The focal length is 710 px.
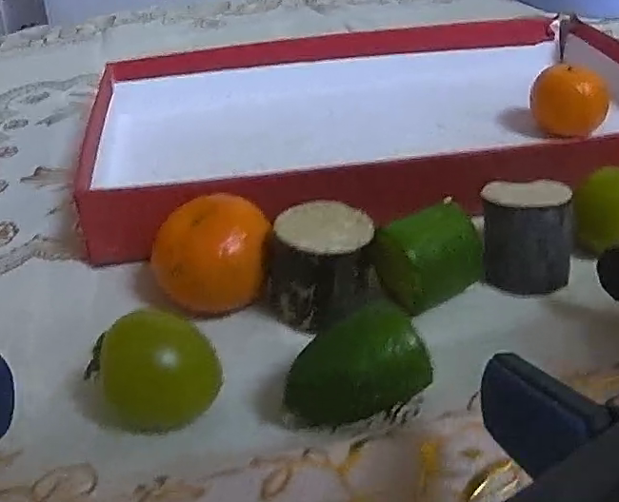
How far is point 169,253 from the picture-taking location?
0.791 feet

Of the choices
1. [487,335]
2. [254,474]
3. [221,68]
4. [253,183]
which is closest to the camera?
[254,474]

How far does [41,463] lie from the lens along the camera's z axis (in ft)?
0.613

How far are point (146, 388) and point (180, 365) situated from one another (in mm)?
12

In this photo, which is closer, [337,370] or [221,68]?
[337,370]

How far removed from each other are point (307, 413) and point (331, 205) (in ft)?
0.273

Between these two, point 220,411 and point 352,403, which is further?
point 220,411

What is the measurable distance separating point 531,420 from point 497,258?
0.465 feet

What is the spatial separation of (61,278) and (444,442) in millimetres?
172

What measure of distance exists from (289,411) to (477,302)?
8.4 centimetres

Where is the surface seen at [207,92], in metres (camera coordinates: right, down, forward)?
(-0.063, -0.099, 0.432)

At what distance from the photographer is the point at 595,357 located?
0.712 ft

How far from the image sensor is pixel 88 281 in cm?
27.1

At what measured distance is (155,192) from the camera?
0.266 m

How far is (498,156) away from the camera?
281 millimetres

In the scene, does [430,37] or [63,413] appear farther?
[430,37]

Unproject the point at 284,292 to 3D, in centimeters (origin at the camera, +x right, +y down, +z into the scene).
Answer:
(-0.8, 1.4, 23.8)

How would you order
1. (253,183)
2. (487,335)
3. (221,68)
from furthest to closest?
(221,68)
(253,183)
(487,335)

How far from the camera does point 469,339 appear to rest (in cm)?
23.2

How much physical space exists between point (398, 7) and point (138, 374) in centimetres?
55.3

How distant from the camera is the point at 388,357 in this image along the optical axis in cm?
18.9

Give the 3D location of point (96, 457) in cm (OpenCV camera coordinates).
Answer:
(-5.9, 6.0, 18.9)

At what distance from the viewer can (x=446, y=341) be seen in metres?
0.232
